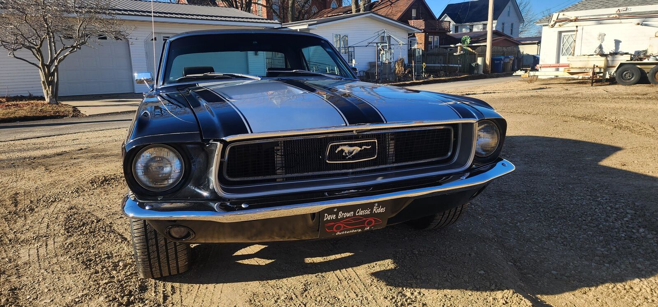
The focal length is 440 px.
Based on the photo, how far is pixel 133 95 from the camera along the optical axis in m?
15.9

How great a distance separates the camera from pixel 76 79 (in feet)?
49.8

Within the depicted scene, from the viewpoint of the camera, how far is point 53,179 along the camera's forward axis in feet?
15.4

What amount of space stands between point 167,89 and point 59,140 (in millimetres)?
5092

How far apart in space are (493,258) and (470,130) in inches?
33.5

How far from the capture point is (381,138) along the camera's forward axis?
7.74 feet

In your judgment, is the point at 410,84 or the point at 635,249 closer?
the point at 635,249

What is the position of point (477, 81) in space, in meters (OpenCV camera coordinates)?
(7.48, -3.63, 22.05)

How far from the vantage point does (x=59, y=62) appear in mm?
12156

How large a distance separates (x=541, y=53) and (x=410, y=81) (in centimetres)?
709

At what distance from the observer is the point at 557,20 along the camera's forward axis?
20.0m

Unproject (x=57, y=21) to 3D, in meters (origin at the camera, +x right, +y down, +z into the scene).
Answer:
(-7.37, -3.58, 11.88)

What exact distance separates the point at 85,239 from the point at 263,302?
1.61 m

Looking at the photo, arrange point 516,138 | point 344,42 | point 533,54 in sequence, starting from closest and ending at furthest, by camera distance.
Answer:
point 516,138
point 344,42
point 533,54

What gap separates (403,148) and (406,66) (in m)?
23.5

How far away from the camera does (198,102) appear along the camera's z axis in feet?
8.28

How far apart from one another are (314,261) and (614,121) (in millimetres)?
7094

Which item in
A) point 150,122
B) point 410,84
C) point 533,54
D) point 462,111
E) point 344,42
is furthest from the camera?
point 533,54

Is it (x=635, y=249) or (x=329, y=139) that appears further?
(x=635, y=249)

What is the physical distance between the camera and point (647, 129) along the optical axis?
6.74 metres

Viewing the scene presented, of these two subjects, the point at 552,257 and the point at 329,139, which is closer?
the point at 329,139

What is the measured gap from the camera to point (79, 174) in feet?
16.1

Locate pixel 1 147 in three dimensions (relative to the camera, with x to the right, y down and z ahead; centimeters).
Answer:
(-494, -9, 660)
